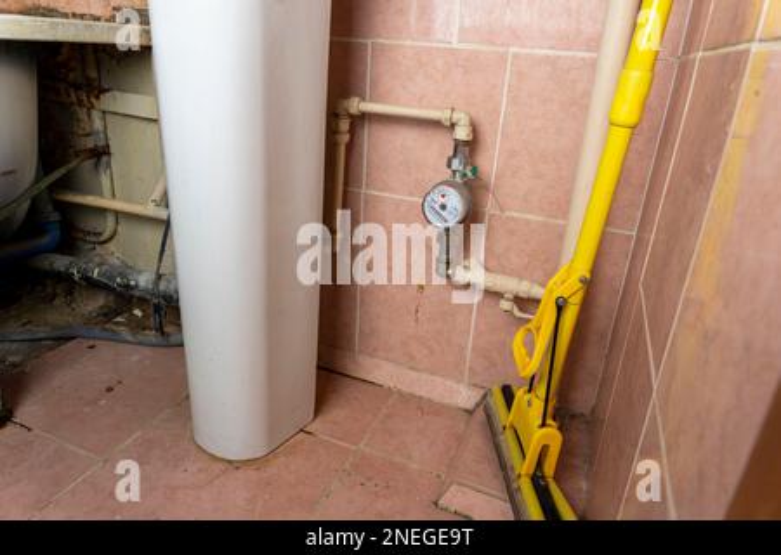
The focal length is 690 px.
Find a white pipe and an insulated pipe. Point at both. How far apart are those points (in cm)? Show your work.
White pipe: at (111, 205), depth: about 125.3 cm
Insulated pipe: at (110, 276), depth: about 122.5 cm
Offset in the image plane: about 12.9 cm
Depth offset = 125.3 - 122.5 = 2.8 cm
Straight-line distance = sqrt(offset in the image plane^2 + depth offset^2) = sqrt(12.9^2 + 2.8^2) = 13.2 cm
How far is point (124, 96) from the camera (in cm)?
118.7
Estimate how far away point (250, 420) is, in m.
0.921
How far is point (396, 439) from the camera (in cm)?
101.1
